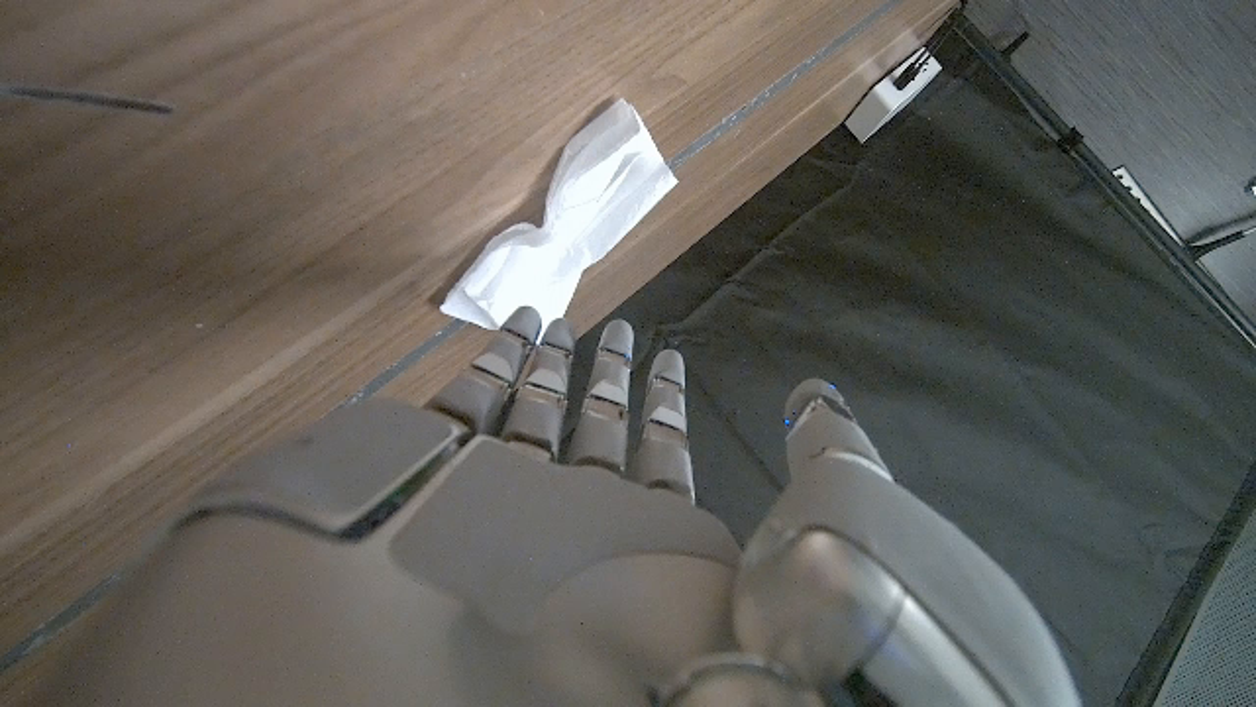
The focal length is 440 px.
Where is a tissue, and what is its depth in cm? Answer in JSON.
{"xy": [572, 197], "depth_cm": 22.4}
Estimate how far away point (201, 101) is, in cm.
10.0
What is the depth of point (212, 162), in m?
0.111
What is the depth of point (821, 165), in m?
0.676
